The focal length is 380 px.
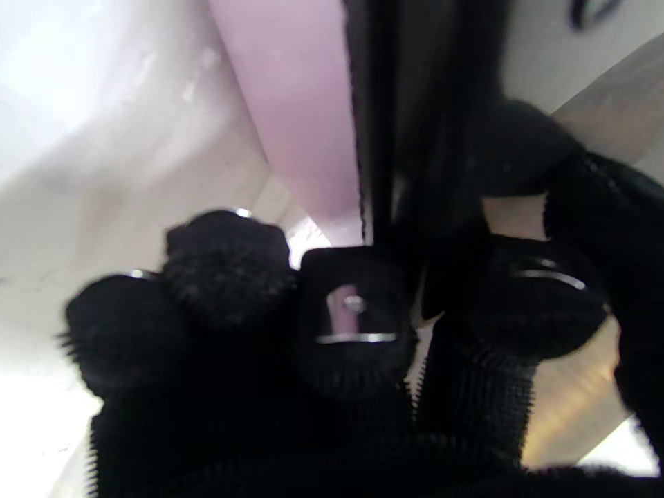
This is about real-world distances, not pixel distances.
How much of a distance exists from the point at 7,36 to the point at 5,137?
0.069 ft

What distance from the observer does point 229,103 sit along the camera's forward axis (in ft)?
0.345

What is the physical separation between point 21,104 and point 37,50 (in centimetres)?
1.2

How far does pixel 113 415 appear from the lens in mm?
76

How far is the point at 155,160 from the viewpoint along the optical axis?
104mm

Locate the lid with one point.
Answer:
(383,103)

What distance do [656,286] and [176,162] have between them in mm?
117

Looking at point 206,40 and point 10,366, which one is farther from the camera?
point 10,366

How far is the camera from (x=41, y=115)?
0.081 m

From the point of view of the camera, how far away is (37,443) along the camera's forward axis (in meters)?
0.161

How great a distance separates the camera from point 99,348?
7.1 centimetres

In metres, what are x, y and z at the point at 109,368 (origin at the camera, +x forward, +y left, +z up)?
(0.072, 0.042, -0.023)

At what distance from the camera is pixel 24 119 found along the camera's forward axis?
0.080 meters

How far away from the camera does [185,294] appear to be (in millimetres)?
77

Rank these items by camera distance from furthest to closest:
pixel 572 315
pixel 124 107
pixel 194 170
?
1. pixel 194 170
2. pixel 124 107
3. pixel 572 315

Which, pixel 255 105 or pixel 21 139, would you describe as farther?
pixel 255 105

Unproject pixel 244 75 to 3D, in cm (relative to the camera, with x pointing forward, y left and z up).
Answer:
(9.8, 2.3, 4.5)

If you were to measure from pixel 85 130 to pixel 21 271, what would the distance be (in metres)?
0.046

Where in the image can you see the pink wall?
(301, 103)
